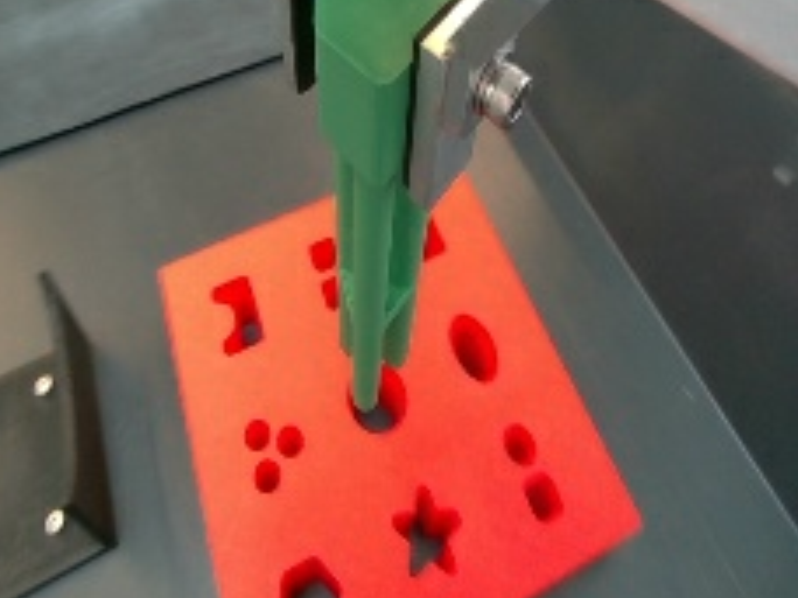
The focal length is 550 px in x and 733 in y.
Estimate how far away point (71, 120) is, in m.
0.50
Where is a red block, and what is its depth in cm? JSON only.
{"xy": [491, 452], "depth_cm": 32.4}
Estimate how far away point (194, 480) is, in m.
0.36
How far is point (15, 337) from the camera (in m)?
0.41
